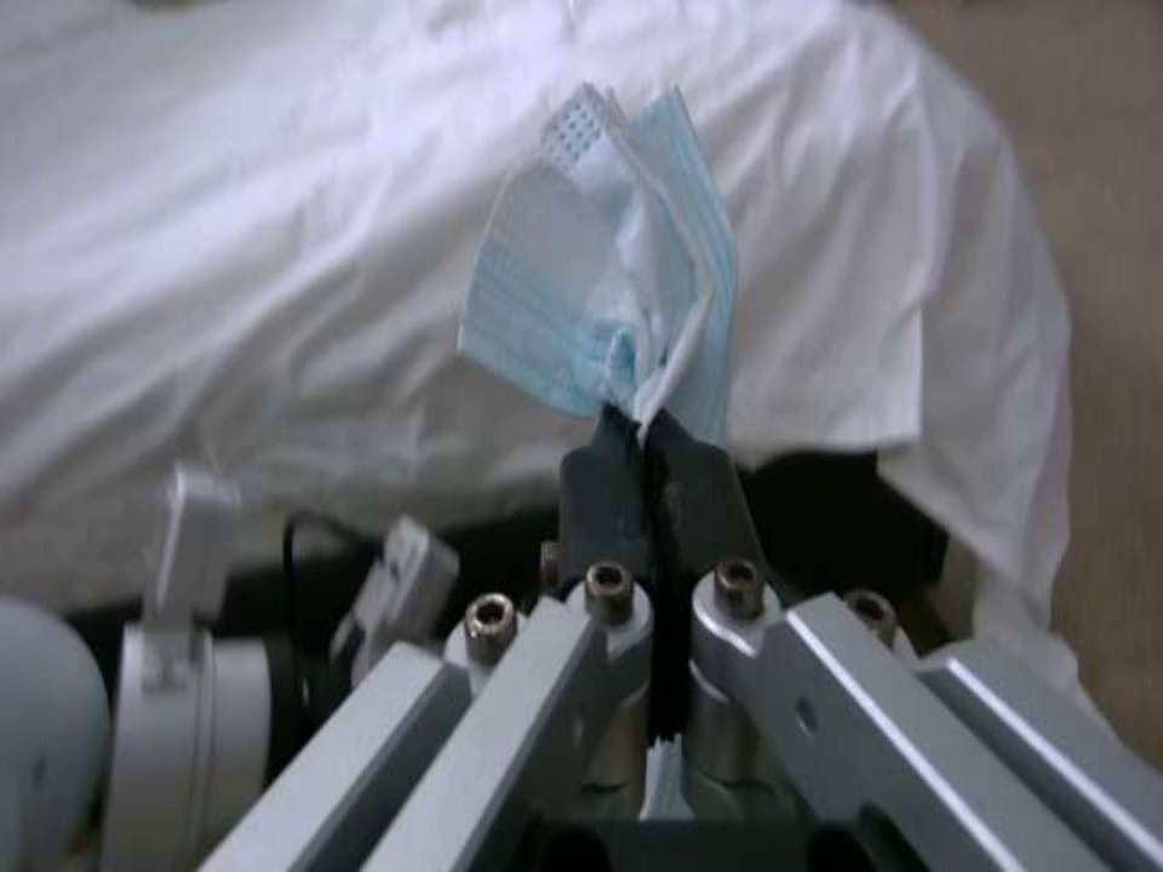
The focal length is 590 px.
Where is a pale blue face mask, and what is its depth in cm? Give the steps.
Location: (600, 300)
Edges: (480, 250), (735, 269)
Size in pixels = sqrt((735 - 480)^2 + (269 - 250)^2) = 256 px
Real size ≈ 5.9 cm
Distance = focal length * real size / size in pixels = 590 * 5.9 / 256 = 13.6 cm
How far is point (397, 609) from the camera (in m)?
0.316
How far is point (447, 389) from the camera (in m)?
0.378
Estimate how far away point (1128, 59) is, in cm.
143.4
